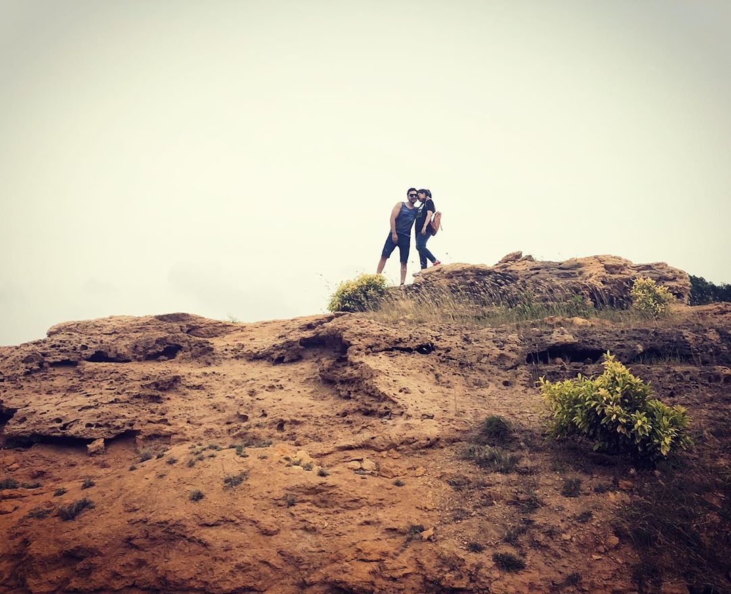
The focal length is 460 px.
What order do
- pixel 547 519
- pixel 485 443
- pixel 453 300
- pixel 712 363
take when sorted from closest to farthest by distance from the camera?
pixel 547 519 → pixel 485 443 → pixel 712 363 → pixel 453 300

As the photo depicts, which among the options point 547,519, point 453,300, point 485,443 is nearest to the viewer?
point 547,519

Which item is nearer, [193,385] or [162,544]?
[162,544]

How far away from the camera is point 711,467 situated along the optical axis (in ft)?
17.5

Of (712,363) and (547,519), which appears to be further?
(712,363)

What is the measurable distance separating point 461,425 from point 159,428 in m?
5.07

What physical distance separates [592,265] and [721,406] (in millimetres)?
6909

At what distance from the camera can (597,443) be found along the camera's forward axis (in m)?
5.57

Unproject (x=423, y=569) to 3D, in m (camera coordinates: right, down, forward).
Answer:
(0.58, 2.71, 4.60)

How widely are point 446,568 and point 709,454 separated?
141 inches

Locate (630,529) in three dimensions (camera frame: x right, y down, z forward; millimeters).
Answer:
(2639, 2319, 4609)

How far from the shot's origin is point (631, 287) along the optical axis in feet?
38.8

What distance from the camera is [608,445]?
5.60m

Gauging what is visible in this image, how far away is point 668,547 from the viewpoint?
438 cm

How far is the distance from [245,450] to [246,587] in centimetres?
223

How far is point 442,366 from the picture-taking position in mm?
8516

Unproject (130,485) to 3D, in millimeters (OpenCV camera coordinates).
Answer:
(-3145, 2525, 6188)

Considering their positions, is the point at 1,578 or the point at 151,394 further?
the point at 151,394

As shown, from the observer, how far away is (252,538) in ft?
16.7

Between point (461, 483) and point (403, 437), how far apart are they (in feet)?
3.65

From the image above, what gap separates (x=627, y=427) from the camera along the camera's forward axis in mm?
5512

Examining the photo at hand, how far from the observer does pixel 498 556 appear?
4.59 metres

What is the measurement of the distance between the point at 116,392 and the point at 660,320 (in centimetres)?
1108
